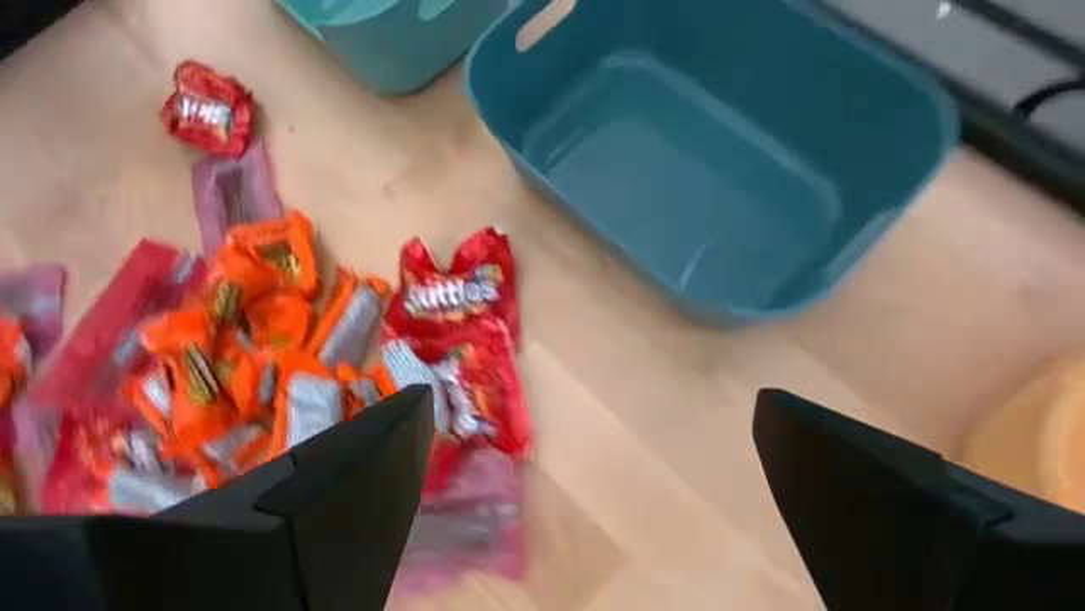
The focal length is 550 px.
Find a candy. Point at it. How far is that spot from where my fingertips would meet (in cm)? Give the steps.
Where the fingertips would meet: pixel (599, 403), depth ~ 10.9 cm
Candy: pixel (209, 111), depth ~ 36.0 cm
Ahead = object depth - fingertip depth = 36.0 - 10.9 = 25.1 cm
Right of the fingertips ~ -23.4 cm
Down from the fingertips ~ -15.0 cm
Total distance = sqrt(ahead**2 + right**2 + down**2) = sqrt(25.1**2 + (-23.4)**2 + (-15.0)**2) = 37.5 cm
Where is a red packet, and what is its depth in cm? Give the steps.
Pixel: (234, 194)
Edge pixels: (196, 210), (273, 188)
Span in the image = sqrt((273 - 196)**2 + (210 - 188)**2) = 80 px
Physical span ~ 5.3 cm
Depth = focal length * physical span / span in the image = 550 * 5.3 / 80 = 36.4 cm
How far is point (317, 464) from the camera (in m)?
0.07
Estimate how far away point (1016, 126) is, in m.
0.30
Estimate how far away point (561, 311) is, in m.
0.31
